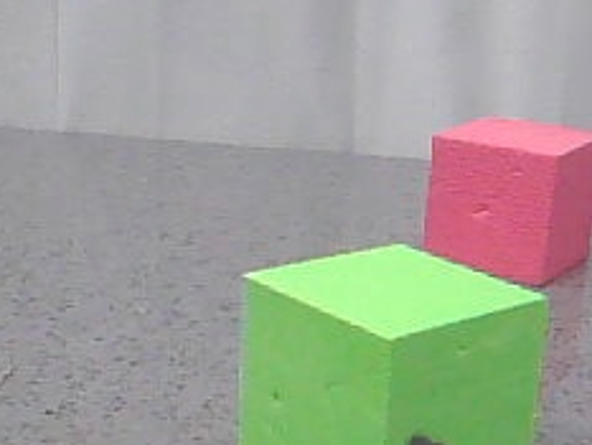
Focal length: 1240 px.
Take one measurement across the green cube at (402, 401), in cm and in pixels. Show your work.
True span ≈ 8.3 cm
Edges: (240, 391), (537, 411)
Span in pixels = √((537 - 240)² + (411 - 391)²) = 298 px
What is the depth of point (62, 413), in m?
0.39
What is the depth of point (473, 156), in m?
0.54
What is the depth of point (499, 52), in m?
0.77
